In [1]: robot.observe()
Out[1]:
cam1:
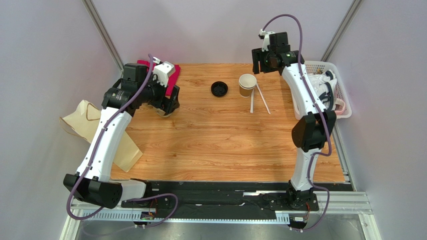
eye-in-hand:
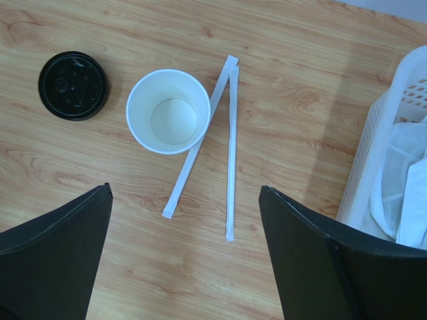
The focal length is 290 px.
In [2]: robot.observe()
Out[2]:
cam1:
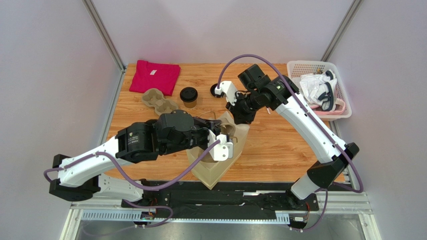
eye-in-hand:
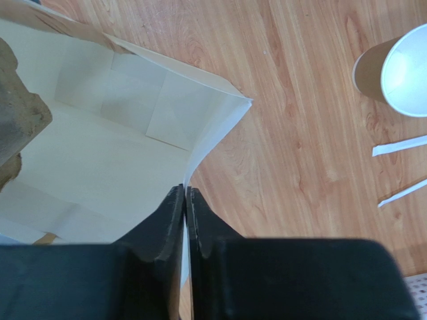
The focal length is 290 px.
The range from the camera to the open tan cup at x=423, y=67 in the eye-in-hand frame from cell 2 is 34.7 centimeters.
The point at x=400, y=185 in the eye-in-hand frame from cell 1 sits 34.4 centimeters from the camera.
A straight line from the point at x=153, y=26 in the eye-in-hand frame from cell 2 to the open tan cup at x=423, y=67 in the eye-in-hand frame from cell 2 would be 32.2 centimeters long.
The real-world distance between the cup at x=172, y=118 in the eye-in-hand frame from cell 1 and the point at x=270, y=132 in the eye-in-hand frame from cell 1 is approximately 13.6 centimeters.
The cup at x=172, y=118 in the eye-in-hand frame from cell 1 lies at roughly 38.3 centimeters from the camera.
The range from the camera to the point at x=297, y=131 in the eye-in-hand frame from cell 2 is 40.2 centimeters.
